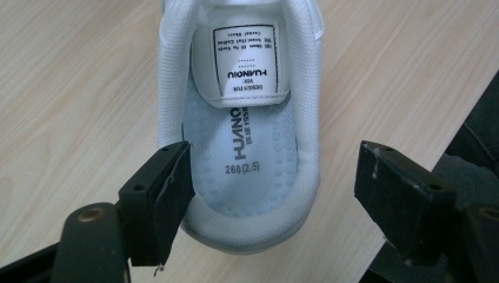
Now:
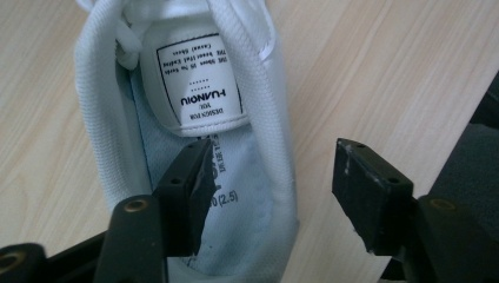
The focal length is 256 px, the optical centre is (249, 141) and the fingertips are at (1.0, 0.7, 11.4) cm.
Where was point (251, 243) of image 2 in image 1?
[266, 208]
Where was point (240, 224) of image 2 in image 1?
[258, 191]
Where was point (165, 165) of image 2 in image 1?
[198, 132]
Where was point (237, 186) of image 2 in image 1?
[260, 158]
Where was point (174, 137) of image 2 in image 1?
[210, 108]
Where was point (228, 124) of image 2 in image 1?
[264, 100]
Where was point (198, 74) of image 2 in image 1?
[246, 54]
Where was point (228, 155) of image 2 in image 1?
[256, 130]
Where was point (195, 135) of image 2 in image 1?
[233, 105]
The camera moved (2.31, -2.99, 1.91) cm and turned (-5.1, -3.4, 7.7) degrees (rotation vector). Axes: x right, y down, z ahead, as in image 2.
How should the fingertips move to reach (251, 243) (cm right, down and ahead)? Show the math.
Same point in image 1: (266, 208)
Lens distortion: small
With the camera's turn undone = (266, 208) rotated by (5.1, 3.4, -7.7) degrees = (288, 181)
Shift in y = 181 - 243 = -62 px
Pixels from centre = 181 - 141 = 40 px
Depth = (focal length · move down - pixels from centre · move ahead) / shift = (256 · (-2.99) - 40 · 1.91) / (-62) = (-765.44 - 76.4) / (-62) = -841.84 / (-62) = 13.6 cm
Right of the camera = (x - centre x) · depth / focal length = (251 - 249) · 13.6 / 256 = 0.1 cm
Down from the camera = (y - centre y) · depth / focal length = (243 - 141) · 13.6 / 256 = 5.4 cm
From the fingertips = (right, down, depth) - fingertips = (0.1, 5.4, 13.6) - (1.0, 0.7, 11.4) = (-0.9, 4.7, 2.2) cm
Would the fingertips close on that exact spot? no
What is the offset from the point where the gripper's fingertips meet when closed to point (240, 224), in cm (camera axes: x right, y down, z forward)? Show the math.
Same point in image 1: (258, 191)
Lens distortion: small
With the camera's turn undone = (258, 191) rotated by (5.1, 3.4, -7.7) degrees = (278, 165)
Shift in y = 165 - 224 = -59 px
Pixels from centre = 165 - 141 = 24 px
Depth = (focal length · move down - pixels from centre · move ahead) / shift = (256 · (-2.99) - 24 · 1.91) / (-59) = (-765.44 - 45.84) / (-59) = -811.28 / (-59) = 13.8 cm
Right of the camera = (x - centre x) · depth / focal length = (240 - 249) · 13.8 / 256 = -0.5 cm
Down from the camera = (y - centre y) · depth / focal length = (224 - 141) · 13.8 / 256 = 4.5 cm
From the fingertips = (right, down, depth) - fingertips = (-0.5, 4.5, 13.8) - (1.0, 0.7, 11.4) = (-1.5, 3.8, 2.4) cm
Would the fingertips close on that exact spot? no
